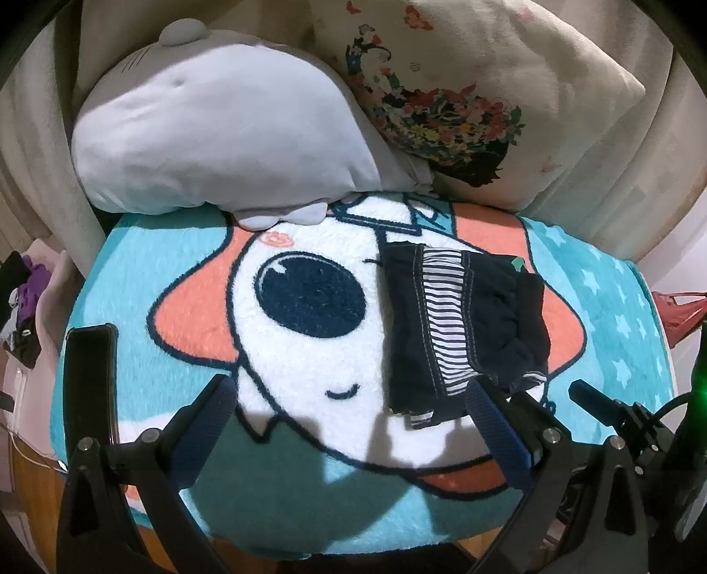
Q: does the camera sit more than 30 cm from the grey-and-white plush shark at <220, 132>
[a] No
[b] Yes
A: a
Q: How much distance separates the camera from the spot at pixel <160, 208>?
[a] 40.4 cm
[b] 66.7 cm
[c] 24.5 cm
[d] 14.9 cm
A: c
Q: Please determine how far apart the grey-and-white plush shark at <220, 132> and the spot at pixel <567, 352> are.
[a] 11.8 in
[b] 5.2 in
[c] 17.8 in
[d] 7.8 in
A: c
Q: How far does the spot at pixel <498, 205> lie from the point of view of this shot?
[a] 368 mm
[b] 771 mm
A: a
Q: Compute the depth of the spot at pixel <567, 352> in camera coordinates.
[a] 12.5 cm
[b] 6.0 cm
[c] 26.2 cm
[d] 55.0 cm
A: c
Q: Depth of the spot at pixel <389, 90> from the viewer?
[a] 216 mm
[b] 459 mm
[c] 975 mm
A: a
